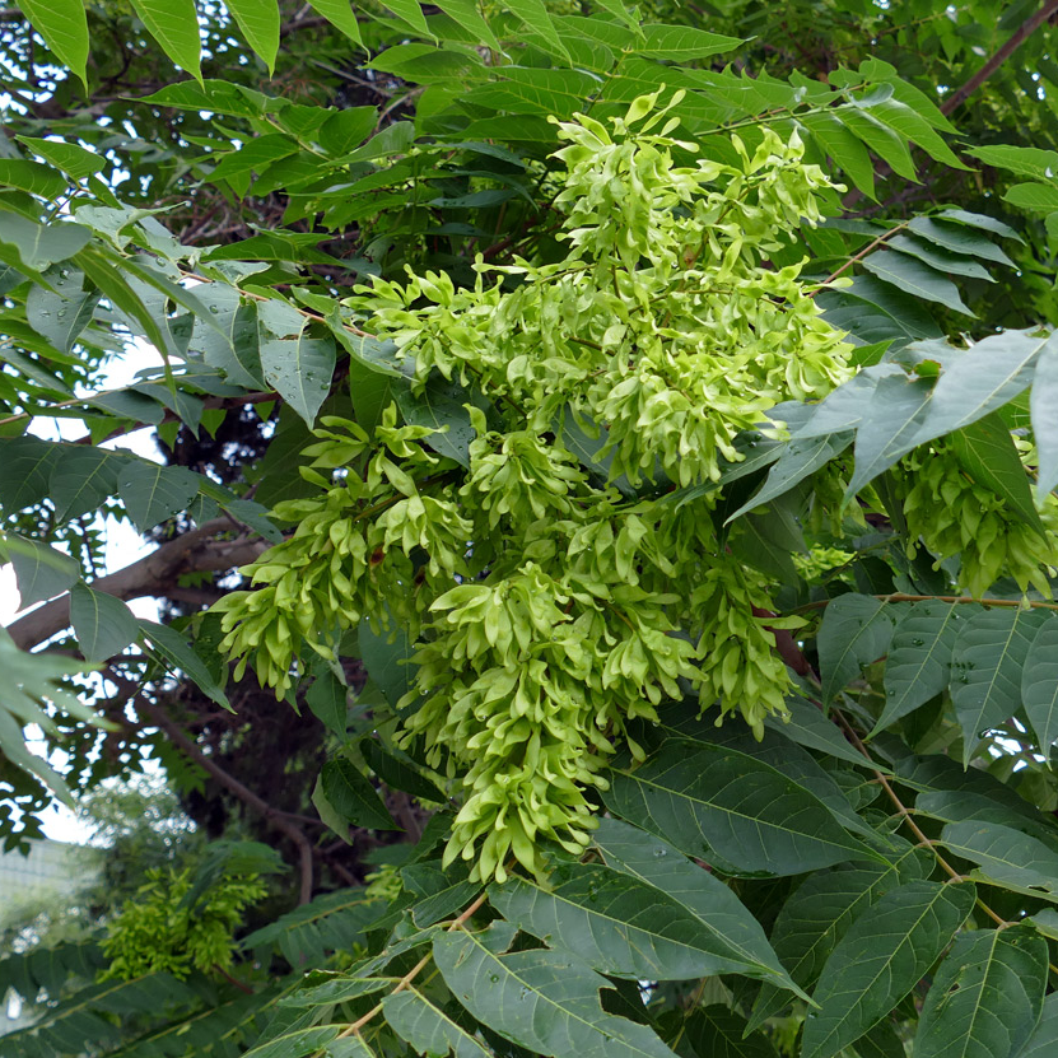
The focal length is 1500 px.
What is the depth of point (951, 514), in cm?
60.4
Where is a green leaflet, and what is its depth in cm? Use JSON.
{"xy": [623, 926], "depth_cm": 53.8}
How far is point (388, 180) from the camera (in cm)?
76.3
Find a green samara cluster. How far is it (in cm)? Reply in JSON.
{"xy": [567, 481], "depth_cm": 61.4}
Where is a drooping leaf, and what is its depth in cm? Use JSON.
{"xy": [549, 1010], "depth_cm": 50.4}
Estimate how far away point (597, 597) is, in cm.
60.6
